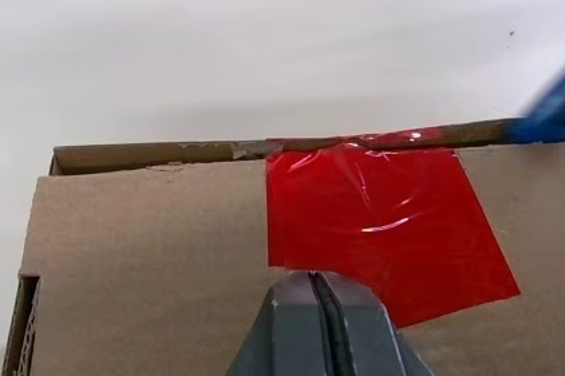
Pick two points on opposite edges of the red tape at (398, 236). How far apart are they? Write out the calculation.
Actual size ≈ 5.1 cm
Opposite edges: (268, 236), (494, 236)
Apparent size = 494 − 268 = 226 px
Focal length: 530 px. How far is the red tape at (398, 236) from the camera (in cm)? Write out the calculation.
Distance from the camera = focal length × actual size ÷ apparent size = 530 × 5.1 ÷ 226 = 12.0 cm
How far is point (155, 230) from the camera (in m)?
0.116
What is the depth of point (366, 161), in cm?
13.2
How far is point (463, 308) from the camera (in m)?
0.108
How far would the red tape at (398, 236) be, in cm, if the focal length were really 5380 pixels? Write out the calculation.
Distance from the camera = focal length × actual size ÷ apparent size = 5380 × 5.1 ÷ 226 = 121.4 cm
